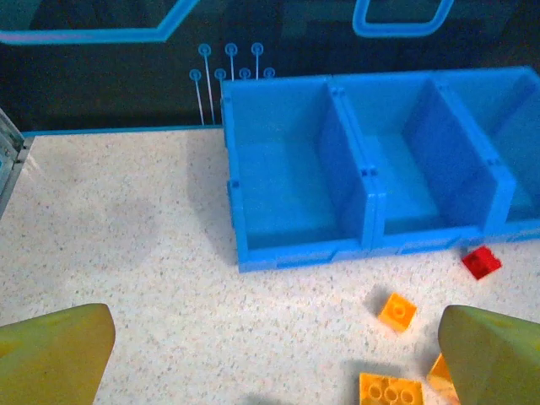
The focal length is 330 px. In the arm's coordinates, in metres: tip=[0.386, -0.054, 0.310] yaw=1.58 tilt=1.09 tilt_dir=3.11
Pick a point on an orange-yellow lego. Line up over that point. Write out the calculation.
Orange-yellow lego: pixel (398, 311)
Where the gripper would land: (254, 401)
Gap right in the picture ≈ 0.161 m
Gap up in the picture ≈ 0.089 m
Picture right, in the arm's axes = (cos(yaw), sin(yaw)) = (cos(1.58), sin(1.58)) = (-0.009, 1.000)
Picture up, in the arm's axes = (-sin(yaw), cos(yaw)) = (-1.000, -0.009)
Move = gap right * picture right + gap up * picture up = 0.161 * (-0.009, 1.000) + 0.089 * (-1.000, -0.009) = (-0.090, 0.160) m
Target = tip + move = (0.386, -0.054) + (-0.090, 0.160) = (0.296, 0.106) m
Distance to move = sqrt((-0.090)^2 + 0.160^2) = 0.184 m
Lined up before the move (within 0.02 m)? 0.184 >= 0.02, so no
